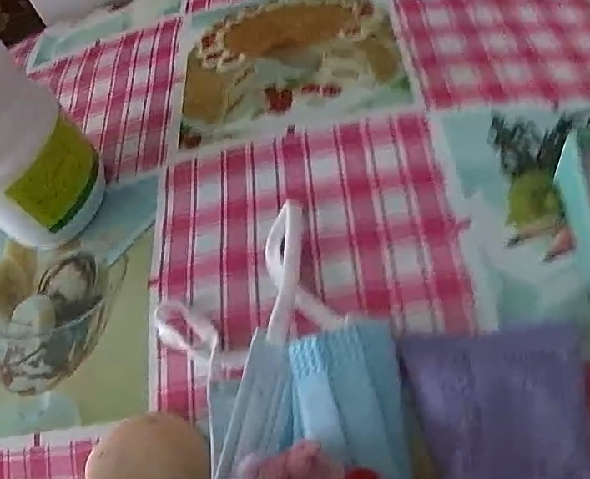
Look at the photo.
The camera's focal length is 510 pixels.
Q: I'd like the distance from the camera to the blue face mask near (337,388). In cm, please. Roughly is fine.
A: Maybe 15 centimeters.
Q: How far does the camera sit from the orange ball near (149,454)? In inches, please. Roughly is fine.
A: Close to 6 inches.
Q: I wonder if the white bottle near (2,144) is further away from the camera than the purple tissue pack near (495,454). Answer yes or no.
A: yes
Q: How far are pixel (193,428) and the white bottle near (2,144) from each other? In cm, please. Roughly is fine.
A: 13 centimeters or so.
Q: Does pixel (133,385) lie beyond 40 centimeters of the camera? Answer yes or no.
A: no
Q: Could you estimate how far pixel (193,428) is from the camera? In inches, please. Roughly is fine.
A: Close to 7 inches.
